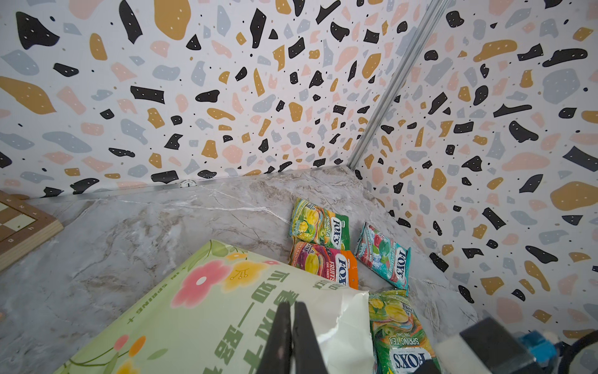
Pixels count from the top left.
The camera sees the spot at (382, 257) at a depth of 52.3 cm.
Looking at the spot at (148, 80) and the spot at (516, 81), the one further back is the spot at (516, 81).
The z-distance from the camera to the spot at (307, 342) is 7.0 cm.
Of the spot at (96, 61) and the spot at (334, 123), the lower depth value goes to the spot at (96, 61).
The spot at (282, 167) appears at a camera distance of 69.7 cm.
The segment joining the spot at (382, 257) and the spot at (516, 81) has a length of 48.9 cm.
